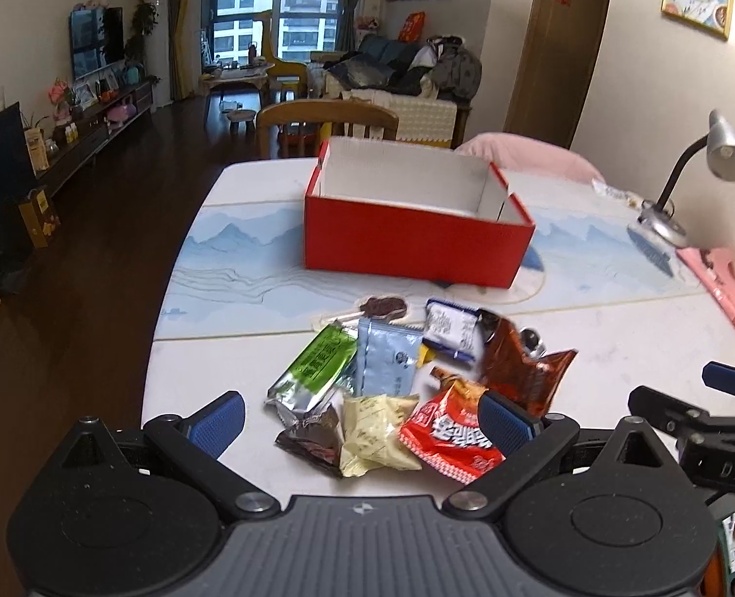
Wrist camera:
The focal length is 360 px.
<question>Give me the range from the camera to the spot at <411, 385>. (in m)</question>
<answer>0.324 m.</answer>
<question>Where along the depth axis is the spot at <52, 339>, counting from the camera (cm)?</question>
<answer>113.8 cm.</answer>
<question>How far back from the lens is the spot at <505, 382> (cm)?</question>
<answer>32.1 cm.</answer>
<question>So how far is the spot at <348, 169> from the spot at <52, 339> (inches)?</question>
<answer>59.3 in.</answer>
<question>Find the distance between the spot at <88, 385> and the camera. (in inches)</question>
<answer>41.0 in.</answer>
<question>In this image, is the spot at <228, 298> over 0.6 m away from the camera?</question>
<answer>No.</answer>
